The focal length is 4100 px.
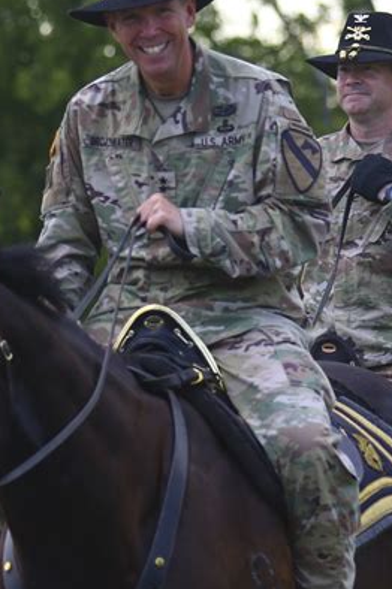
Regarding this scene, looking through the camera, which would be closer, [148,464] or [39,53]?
[148,464]

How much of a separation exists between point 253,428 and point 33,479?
132 centimetres

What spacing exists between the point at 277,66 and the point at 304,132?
44.9 m

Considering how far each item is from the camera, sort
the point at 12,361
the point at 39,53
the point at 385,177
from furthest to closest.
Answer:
the point at 39,53 → the point at 385,177 → the point at 12,361

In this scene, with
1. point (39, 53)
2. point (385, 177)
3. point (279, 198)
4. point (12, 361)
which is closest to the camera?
point (12, 361)

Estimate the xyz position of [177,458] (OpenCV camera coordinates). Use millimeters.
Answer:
(-52, 458, 11467)

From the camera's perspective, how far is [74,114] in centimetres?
1304

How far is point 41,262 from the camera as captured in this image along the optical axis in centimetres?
1094

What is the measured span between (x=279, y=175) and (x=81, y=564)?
1.91m

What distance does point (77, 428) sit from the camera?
36.0ft

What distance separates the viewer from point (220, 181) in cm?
1266

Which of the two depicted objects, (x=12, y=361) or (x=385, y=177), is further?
(x=385, y=177)

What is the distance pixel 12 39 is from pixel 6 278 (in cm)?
4551

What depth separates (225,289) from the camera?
500 inches

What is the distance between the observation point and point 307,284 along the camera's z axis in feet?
54.4

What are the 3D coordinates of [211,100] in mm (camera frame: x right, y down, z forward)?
(49, -601, 12706)

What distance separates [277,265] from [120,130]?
0.79m

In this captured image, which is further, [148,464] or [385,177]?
[385,177]

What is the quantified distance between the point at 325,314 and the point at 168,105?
3554mm

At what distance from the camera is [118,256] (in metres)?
12.4

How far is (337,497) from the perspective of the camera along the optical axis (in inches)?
475

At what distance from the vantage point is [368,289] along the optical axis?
16301mm

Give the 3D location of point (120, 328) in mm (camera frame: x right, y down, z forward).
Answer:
(-235, 105, 12741)
